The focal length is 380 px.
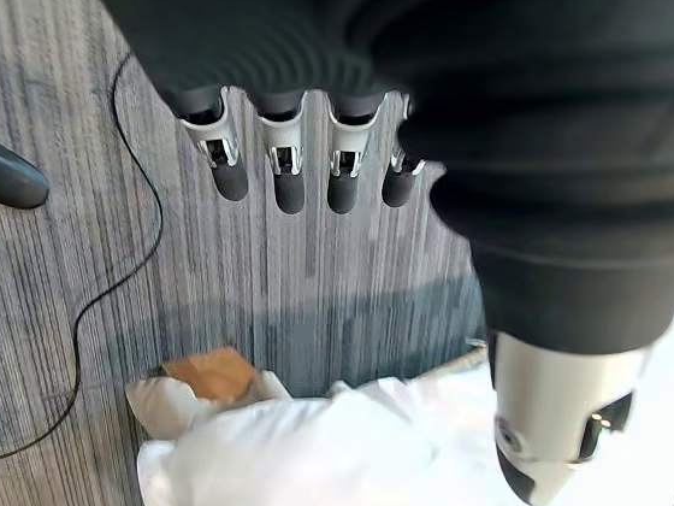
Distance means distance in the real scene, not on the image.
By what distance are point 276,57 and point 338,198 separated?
0.099 m

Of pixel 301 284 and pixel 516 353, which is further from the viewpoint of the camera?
pixel 301 284

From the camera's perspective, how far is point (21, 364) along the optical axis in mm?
534

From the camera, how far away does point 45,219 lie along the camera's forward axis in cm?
52.3

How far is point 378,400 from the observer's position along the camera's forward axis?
0.435m

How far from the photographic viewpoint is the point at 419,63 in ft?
0.188

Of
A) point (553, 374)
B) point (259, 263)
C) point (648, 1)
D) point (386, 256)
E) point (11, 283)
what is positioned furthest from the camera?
point (386, 256)

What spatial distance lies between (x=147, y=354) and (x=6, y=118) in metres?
0.380

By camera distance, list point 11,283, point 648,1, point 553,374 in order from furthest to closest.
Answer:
point 11,283, point 553,374, point 648,1

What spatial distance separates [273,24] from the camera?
2.60 inches

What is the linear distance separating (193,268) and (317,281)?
26.6 centimetres

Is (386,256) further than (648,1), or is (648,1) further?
(386,256)

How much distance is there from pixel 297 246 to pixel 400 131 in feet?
2.313

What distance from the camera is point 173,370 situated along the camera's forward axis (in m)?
0.629

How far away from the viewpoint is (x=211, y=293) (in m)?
0.682

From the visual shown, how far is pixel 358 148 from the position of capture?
15.0 cm

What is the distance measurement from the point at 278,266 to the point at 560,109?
72.4 cm

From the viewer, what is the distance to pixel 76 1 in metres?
0.498

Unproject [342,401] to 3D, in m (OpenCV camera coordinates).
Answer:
(0.006, 0.165, 0.405)

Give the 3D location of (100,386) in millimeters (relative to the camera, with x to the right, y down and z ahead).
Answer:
(-384, 217, 602)

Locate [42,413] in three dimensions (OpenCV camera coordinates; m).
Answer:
(-0.449, 0.246, 0.561)

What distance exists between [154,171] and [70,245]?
0.158m

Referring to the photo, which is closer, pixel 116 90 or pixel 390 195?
pixel 390 195
